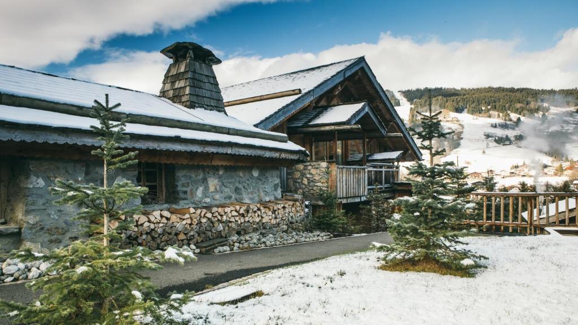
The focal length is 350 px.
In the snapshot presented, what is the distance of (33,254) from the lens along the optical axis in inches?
93.6

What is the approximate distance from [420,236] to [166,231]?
15.8 ft

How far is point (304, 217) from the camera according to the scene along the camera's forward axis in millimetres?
11031

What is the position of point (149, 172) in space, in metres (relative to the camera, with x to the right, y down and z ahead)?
(-3.17, 0.23, 7.96)

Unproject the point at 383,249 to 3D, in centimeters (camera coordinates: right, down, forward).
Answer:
(148, 137, 548)

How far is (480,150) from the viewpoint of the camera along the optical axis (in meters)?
46.1

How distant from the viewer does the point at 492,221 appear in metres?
10.1

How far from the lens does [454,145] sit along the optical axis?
49219mm

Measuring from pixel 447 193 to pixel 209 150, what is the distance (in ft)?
16.0

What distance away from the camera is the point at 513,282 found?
4.72 meters

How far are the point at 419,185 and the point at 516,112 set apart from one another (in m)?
62.0

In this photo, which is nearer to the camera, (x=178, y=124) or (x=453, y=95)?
(x=178, y=124)

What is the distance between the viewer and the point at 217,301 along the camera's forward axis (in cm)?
406

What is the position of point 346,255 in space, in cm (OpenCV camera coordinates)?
(113, 183, 683)

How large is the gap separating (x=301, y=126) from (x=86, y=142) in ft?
26.6

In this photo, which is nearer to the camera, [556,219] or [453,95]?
[556,219]

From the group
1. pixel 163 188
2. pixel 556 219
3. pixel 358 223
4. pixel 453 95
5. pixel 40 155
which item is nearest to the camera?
pixel 40 155

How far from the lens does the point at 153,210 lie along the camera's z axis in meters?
7.19

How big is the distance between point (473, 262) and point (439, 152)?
177 cm

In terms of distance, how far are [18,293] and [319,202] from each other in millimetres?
8618

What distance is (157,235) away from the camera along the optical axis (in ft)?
22.6

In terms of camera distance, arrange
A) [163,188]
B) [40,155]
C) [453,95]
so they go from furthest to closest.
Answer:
[453,95]
[163,188]
[40,155]

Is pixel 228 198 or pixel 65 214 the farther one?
pixel 228 198
